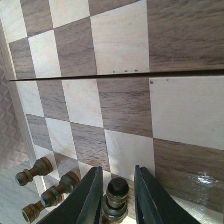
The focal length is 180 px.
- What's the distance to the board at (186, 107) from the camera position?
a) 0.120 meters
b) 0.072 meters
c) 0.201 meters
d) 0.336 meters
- b
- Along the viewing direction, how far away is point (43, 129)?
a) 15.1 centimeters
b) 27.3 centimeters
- a
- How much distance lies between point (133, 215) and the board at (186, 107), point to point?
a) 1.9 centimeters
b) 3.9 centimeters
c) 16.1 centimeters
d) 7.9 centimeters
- d
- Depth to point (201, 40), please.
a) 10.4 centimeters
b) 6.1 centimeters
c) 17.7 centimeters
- b
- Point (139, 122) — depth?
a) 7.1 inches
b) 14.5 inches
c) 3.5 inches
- c
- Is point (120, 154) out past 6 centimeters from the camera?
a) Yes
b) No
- a
